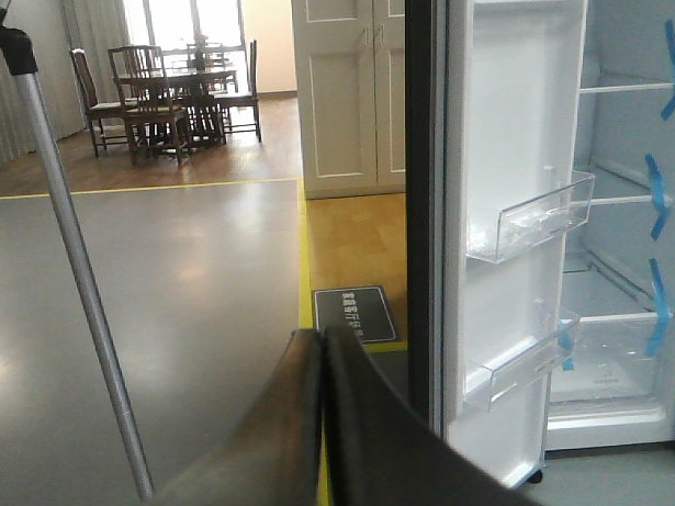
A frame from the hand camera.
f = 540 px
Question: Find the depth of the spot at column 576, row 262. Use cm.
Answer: It's about 164.2 cm away.

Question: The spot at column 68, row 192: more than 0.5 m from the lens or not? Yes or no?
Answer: yes

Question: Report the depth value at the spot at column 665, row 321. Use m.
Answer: Depth: 1.295 m.

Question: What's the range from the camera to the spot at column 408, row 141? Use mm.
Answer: 827 mm or so.

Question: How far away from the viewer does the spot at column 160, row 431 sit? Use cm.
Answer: Around 154.7 cm.

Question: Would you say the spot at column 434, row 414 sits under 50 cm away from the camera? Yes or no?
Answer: no

